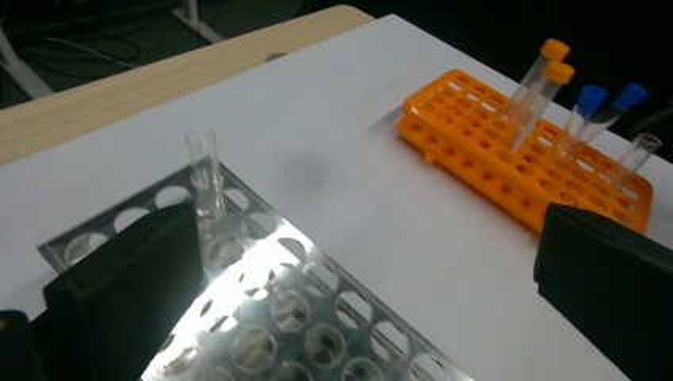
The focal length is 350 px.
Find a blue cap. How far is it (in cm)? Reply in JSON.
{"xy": [592, 94], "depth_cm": 26.7}
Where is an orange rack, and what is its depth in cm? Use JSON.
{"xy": [454, 126], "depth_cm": 34.0}
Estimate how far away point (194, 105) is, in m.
0.357
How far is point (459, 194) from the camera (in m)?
0.351
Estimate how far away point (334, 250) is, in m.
0.281
